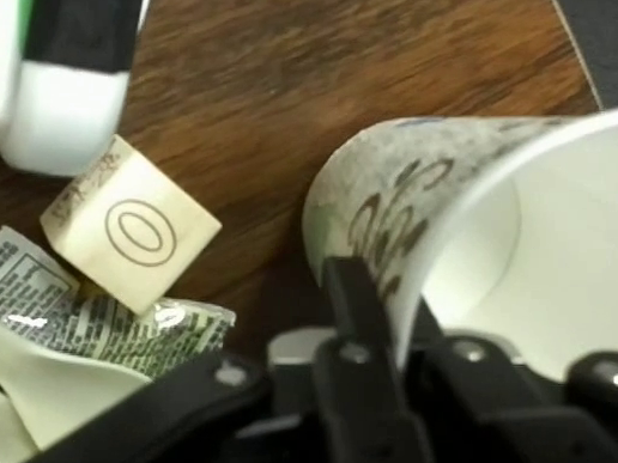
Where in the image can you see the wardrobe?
I can't spot any wardrobe.

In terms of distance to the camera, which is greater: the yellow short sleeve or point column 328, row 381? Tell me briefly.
I'd need a view that shows the yellow short sleeve, and this one doesn't.

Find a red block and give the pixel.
I can't spot any red block.

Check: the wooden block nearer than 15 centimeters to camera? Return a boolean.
false

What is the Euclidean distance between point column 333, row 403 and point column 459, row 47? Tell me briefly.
Roughly 17.6 centimeters.

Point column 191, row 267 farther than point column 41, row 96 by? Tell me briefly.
Roughly 8.6 centimeters.

